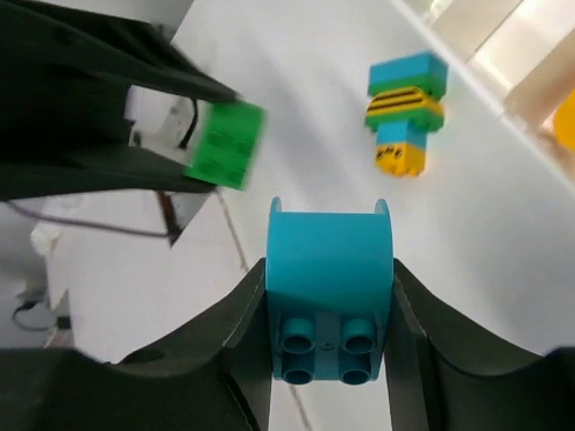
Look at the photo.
how long the green brick seen at (225, 153) is?
Answer:
4.7 cm
To pick up the green brick seen at (225, 153), how wide is it across?
Answer:
2.9 cm
For this image, determine the depth of the green brick seen at (225, 153).
Answer:
24.7 cm
